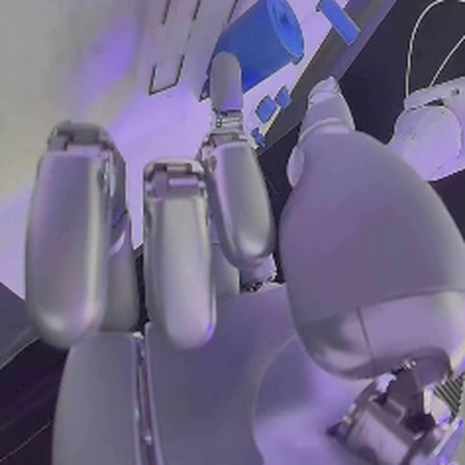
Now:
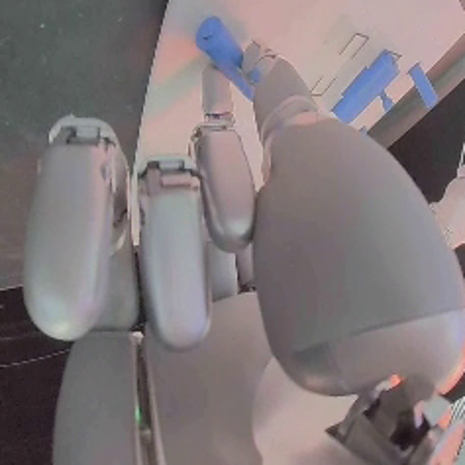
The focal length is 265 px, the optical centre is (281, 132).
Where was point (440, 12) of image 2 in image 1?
out of view
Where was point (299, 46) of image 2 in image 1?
[101, 44]
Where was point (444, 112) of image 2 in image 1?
[383, 37]
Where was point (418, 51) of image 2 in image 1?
out of view
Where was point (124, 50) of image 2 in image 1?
out of view
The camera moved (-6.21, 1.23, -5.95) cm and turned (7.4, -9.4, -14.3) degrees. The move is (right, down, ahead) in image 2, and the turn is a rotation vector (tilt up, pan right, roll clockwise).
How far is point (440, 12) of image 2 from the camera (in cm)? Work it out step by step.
Match in image 1: out of view, so can't triangulate
Depth ≈ 23.5 cm
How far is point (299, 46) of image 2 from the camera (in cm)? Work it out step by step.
Match in image 1: (101, 44)
Lens distortion: too large to triangulate
Depth ≈ 16.7 cm
